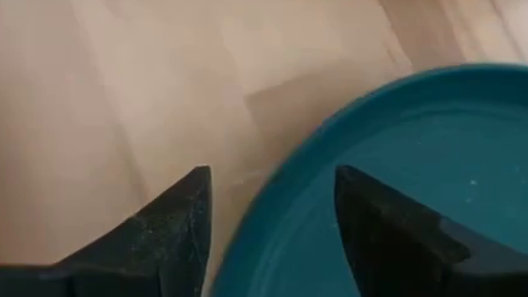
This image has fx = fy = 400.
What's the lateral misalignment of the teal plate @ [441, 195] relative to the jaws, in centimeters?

Just about 6.2 centimeters right.

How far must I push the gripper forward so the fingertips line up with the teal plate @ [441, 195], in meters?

Roughly 0.029 meters.

